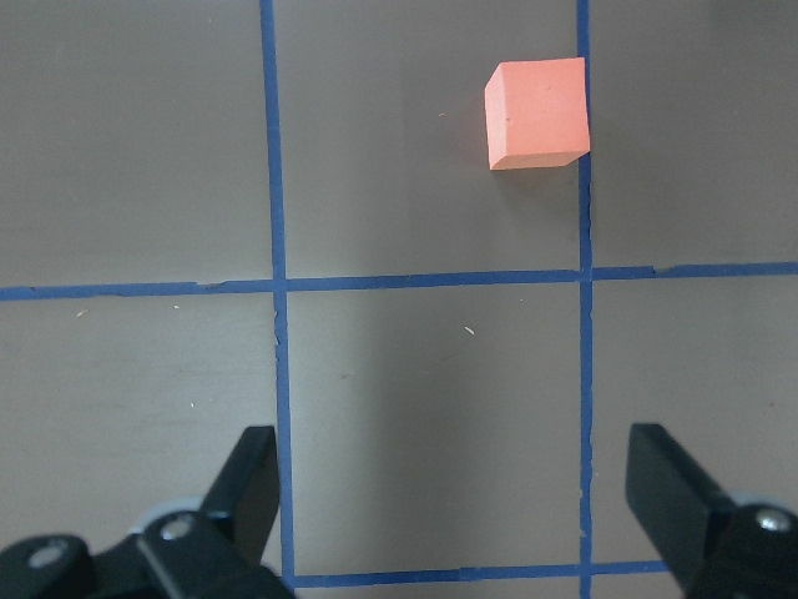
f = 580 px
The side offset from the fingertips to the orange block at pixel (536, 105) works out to three inches to the right.
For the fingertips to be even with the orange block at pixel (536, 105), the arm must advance ten inches.
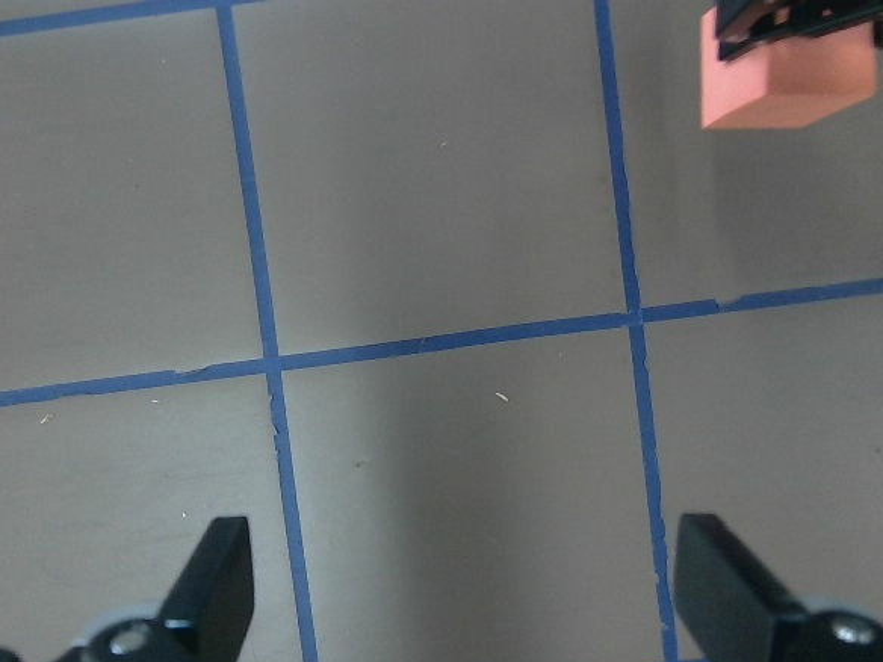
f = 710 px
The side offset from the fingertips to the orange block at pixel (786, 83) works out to six inches to the right.
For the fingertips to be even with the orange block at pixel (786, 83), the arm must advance seven inches.
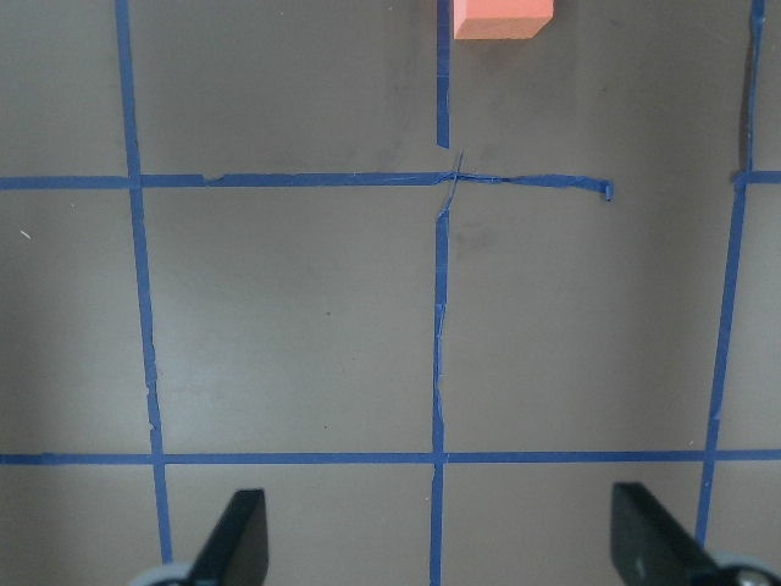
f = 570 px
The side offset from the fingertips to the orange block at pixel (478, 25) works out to two inches to the right.
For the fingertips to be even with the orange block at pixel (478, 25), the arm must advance ten inches.
